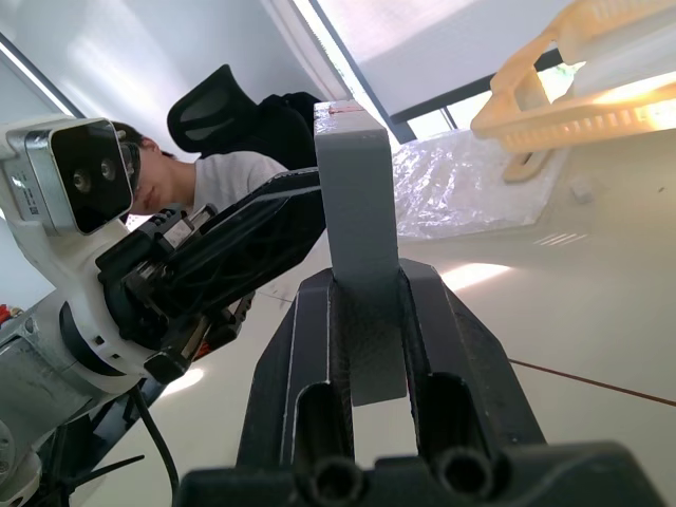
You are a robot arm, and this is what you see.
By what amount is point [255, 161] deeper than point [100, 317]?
80.9 cm.
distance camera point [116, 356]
17.0 cm.
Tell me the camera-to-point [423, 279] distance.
8.7 cm.
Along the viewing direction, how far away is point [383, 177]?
8.7 cm.
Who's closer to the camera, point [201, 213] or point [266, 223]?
Point [266, 223].
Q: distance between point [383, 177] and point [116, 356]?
14.3 cm.
